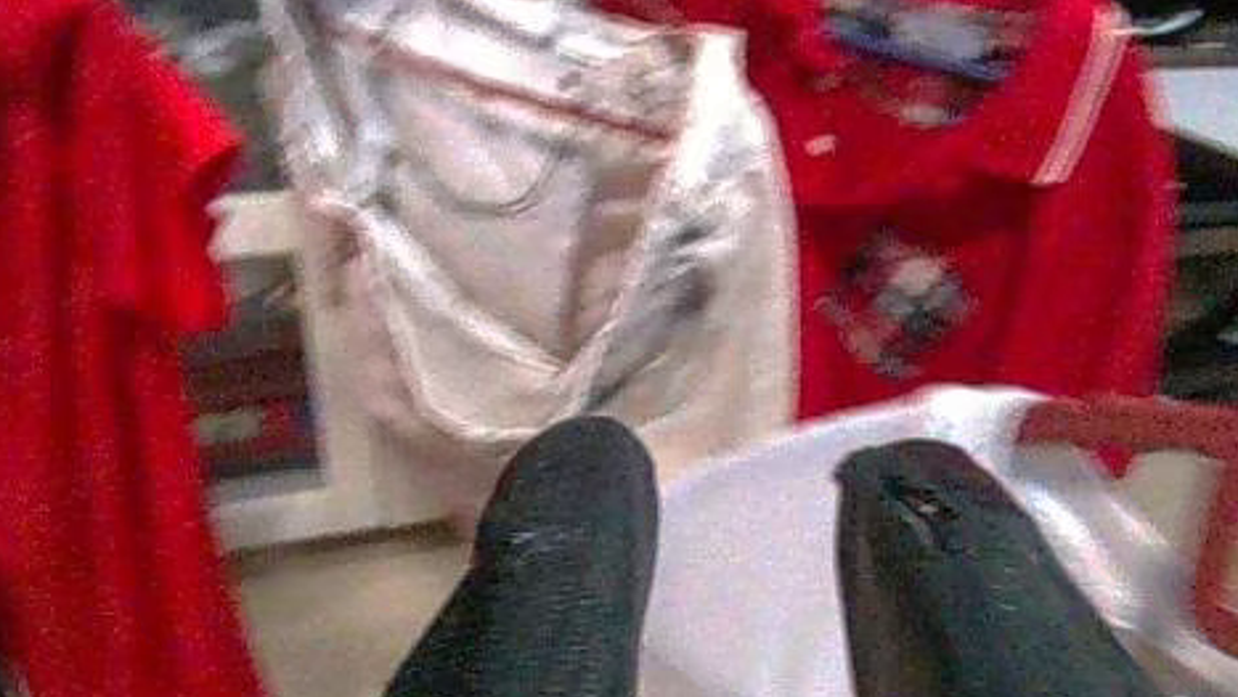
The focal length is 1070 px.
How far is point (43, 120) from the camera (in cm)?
47.9
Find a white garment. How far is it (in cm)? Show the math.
Location: (552, 263)
Edge pixels: (349, 234), (776, 148)
Size in pixels = √((776 − 349)² + (234 − 148)²) = 436 px
Actual size ≈ 23.7 cm
Distance from the camera = focal length × actual size / size in pixels = 1070 × 23.7 / 436 = 58.2 cm
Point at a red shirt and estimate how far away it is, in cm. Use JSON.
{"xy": [22, 170], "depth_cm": 49.8}
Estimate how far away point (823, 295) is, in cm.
71.9
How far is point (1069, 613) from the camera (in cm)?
6.9
